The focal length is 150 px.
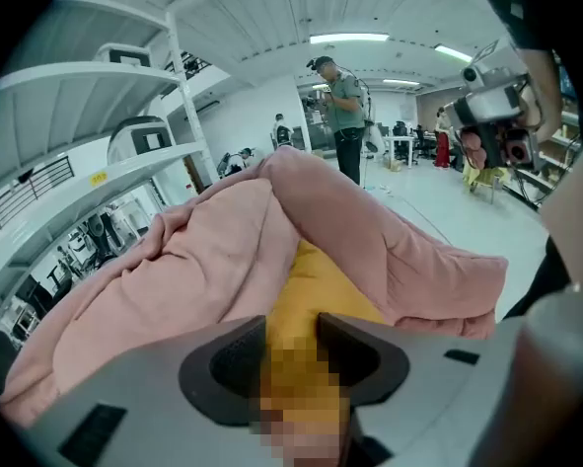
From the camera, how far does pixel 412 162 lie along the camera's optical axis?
8.918 ft

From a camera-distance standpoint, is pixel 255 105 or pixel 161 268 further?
pixel 255 105

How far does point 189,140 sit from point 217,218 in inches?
186.88

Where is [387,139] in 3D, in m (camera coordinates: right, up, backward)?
(2.012, 2.001, -2.538)

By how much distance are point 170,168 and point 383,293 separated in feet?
4.53

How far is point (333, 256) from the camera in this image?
0.29 m

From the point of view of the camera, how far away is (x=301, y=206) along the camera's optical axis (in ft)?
0.89

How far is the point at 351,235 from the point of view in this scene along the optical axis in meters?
0.28

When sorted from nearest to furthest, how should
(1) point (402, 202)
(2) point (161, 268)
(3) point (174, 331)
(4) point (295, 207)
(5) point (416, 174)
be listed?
(3) point (174, 331) < (2) point (161, 268) < (4) point (295, 207) < (1) point (402, 202) < (5) point (416, 174)

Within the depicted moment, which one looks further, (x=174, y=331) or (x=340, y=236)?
(x=340, y=236)

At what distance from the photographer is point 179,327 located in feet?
0.27

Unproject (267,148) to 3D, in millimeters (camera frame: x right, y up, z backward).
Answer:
(-619, 2234, -3594)

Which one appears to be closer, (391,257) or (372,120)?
(391,257)

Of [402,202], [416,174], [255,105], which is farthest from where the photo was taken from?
[255,105]

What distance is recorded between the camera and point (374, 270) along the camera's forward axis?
29.8cm

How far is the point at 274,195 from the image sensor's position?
0.27 m

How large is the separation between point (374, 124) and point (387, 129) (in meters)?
2.53

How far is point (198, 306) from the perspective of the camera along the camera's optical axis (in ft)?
0.32

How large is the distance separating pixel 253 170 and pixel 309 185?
108mm

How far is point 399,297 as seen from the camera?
303 mm

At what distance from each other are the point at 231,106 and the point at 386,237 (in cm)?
444.6

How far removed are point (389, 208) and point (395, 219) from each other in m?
0.03

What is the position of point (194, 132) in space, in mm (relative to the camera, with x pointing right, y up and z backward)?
(-518, 547, -633)
